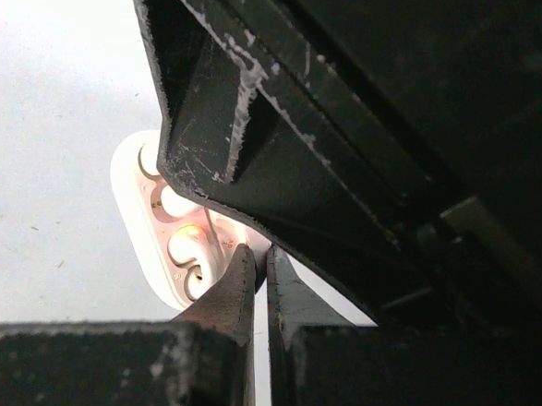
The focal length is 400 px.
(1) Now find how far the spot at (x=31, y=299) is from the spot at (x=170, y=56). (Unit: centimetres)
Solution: Roughly 32.7 centimetres in a straight line.
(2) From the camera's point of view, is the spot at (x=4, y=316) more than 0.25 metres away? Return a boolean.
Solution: true
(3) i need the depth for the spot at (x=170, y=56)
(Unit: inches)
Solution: 3.0 inches from the camera.
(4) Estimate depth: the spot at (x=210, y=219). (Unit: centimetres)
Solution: That's 14.2 centimetres.
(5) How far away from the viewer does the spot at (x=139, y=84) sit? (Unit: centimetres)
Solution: Around 35.2 centimetres.
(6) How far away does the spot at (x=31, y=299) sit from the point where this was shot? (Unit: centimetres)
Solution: 32.6 centimetres from the camera.
